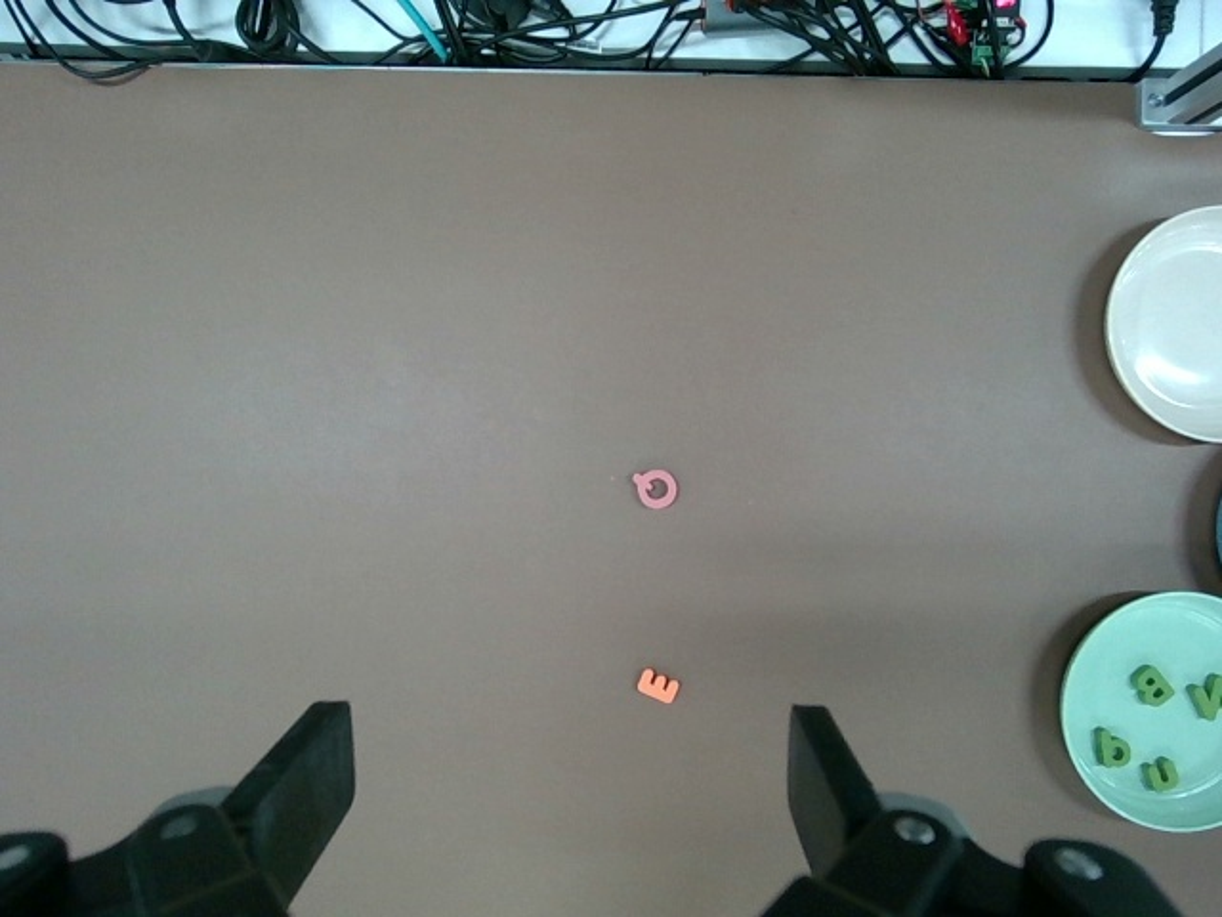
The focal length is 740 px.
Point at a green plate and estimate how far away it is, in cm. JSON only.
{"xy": [1137, 627], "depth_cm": 63.1}
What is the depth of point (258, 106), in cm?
63.3
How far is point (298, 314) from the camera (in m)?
0.631
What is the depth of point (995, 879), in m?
0.101
